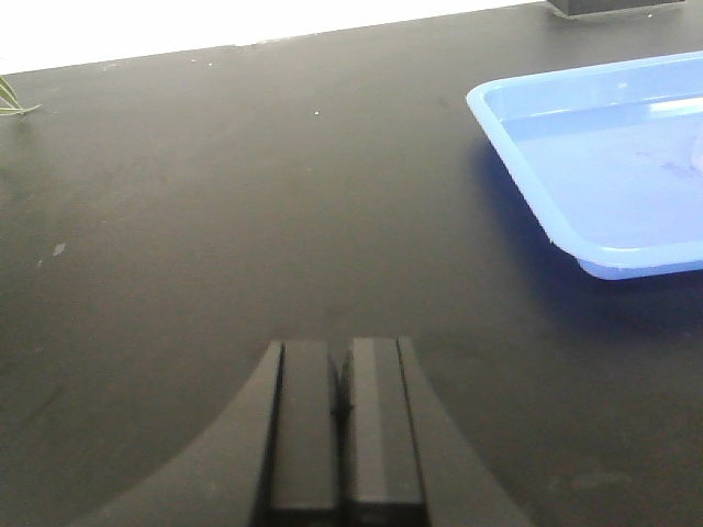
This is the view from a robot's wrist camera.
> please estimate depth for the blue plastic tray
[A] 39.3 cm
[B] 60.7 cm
[A] 39.3 cm
